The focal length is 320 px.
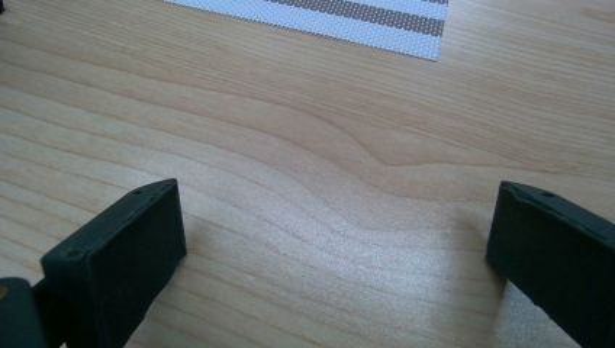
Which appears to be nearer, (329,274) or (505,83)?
(329,274)

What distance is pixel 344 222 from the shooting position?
10.1 centimetres

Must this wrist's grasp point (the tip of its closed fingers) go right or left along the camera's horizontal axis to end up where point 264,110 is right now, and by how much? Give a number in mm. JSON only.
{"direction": "left", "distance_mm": 25}

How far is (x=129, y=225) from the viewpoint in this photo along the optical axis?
62 millimetres

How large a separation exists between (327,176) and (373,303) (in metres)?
0.042

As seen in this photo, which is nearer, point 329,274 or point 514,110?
point 329,274

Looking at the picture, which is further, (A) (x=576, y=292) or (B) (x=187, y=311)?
(B) (x=187, y=311)

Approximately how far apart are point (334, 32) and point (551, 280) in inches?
4.61

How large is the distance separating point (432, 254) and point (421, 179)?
0.083 ft

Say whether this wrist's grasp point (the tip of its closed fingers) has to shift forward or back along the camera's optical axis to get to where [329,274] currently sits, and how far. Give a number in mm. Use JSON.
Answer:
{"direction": "back", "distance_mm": 19}

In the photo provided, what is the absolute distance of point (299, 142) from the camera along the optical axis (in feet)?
0.372

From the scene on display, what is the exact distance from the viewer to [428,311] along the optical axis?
3.51 inches

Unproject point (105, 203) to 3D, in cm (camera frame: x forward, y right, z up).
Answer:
(10.4, -6.7, -1.0)

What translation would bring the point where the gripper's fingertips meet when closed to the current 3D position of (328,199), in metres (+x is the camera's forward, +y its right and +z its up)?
(-0.008, -0.002, -0.002)

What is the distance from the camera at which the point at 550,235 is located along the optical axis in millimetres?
65

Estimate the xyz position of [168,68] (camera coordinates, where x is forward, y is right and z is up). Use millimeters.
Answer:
(130, -57, 43)

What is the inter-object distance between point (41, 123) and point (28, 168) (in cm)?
1.9

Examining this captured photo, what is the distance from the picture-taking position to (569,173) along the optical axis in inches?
4.23

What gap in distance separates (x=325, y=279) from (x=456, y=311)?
38 mm

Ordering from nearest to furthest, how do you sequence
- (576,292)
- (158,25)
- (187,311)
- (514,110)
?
(576,292) → (187,311) → (514,110) → (158,25)

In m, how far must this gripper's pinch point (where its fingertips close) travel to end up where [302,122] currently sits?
0.028

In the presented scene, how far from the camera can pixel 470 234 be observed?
9.9 centimetres

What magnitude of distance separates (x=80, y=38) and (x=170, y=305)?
0.124 metres

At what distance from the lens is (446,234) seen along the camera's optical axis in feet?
0.324

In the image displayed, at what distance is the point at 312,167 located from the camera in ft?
0.358

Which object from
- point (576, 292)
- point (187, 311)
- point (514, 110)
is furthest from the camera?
point (514, 110)

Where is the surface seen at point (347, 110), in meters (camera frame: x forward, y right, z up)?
(0.119, 0.015, 0.024)
